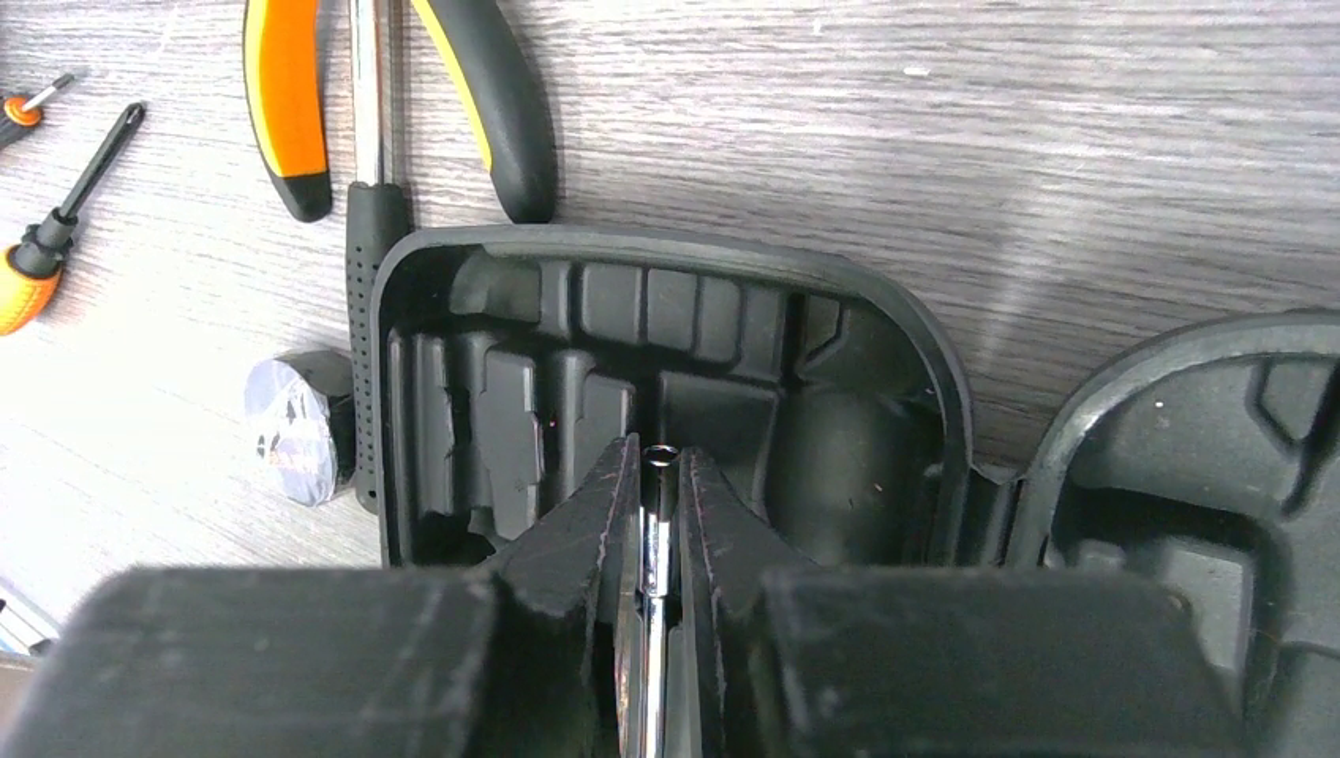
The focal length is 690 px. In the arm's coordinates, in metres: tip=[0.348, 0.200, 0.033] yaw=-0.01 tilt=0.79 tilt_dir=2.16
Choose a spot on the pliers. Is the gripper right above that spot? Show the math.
Pliers: pixel (490, 71)
Spot straight below the gripper: (659, 458)
Offset right in the picture ≈ -0.047 m
Offset up in the picture ≈ 0.084 m
Picture right, in the arm's axes = (cos(yaw), sin(yaw)) = (cos(-0.01), sin(-0.01)) = (1.000, -0.010)
Picture up, in the arm's axes = (-sin(yaw), cos(yaw)) = (0.010, 1.000)
Move = offset right × picture right + offset up × picture up = -0.047 × (1.000, -0.010) + 0.084 × (0.010, 1.000) = (-0.046, 0.084) m
New position = tip + move = (0.348, 0.200) + (-0.046, 0.084) = (0.302, 0.284) m
Distance to move = √((-0.046)² + 0.084²) = 0.096 m
Lined up (within 0.02 m)? 0.096 ≥ 0.02, so no
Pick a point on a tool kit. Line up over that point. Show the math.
Tool kit: pixel (564, 335)
Spot straight below the gripper: (659, 458)
Offset right in the picture ≈ -0.031 m
Offset up in the picture ≈ 0.024 m
Picture right, in the arm's axes = (cos(yaw), sin(yaw)) = (cos(-0.01), sin(-0.01)) = (1.000, -0.010)
Picture up, in the arm's axes = (-sin(yaw), cos(yaw)) = (0.010, 1.000)
Move = offset right × picture right + offset up × picture up = -0.031 × (1.000, -0.010) + 0.024 × (0.010, 1.000) = (-0.031, 0.024) m
New position = tip + move = (0.348, 0.200) + (-0.031, 0.024) = (0.317, 0.224) m
Distance to move = √((-0.031)² + 0.024²) = 0.039 m
Lined up to begin with (within 0.02 m)? 0.039 ≥ 0.02, so no
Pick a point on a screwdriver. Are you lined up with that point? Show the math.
Screwdriver: pixel (35, 259)
Spot straight below the gripper: (659, 458)
Offset right in the picture ≈ -0.325 m
Offset up in the picture ≈ 0.029 m
Picture right, in the arm's axes = (cos(yaw), sin(yaw)) = (cos(-0.01), sin(-0.01)) = (1.000, -0.010)
Picture up, in the arm's axes = (-sin(yaw), cos(yaw)) = (0.010, 1.000)
Move = offset right × picture right + offset up × picture up = -0.325 × (1.000, -0.010) + 0.029 × (0.010, 1.000) = (-0.325, 0.032) m
New position = tip + move = (0.348, 0.200) + (-0.325, 0.032) = (0.023, 0.232) m
Distance to move = √((-0.325)² + 0.032²) = 0.327 m
Lined up (within 0.02 m)? 0.327 ≥ 0.02, so no
